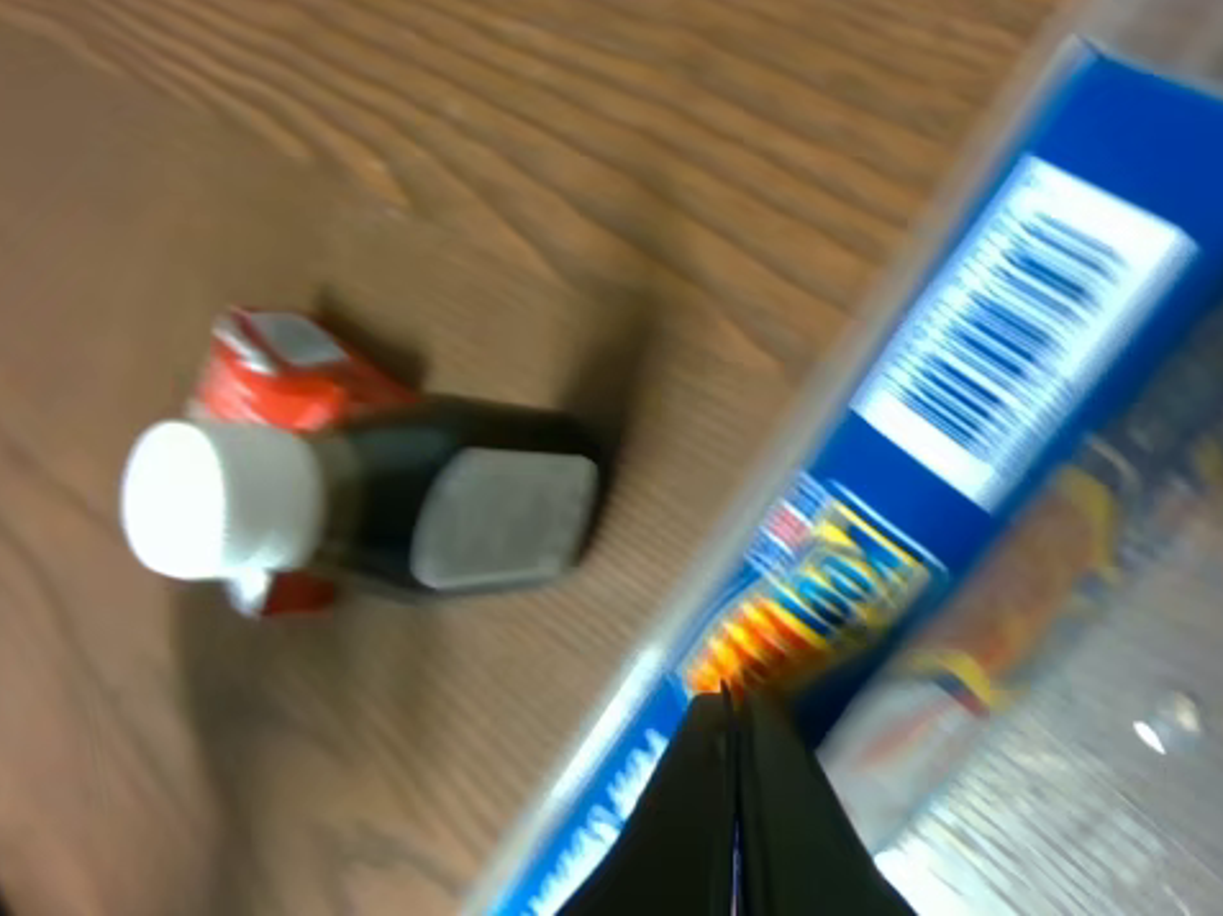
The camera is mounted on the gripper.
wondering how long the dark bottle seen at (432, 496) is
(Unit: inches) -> 4.3 in
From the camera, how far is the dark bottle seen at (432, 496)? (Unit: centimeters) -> 18.5 cm
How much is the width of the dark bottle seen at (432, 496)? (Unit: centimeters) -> 3.3 cm
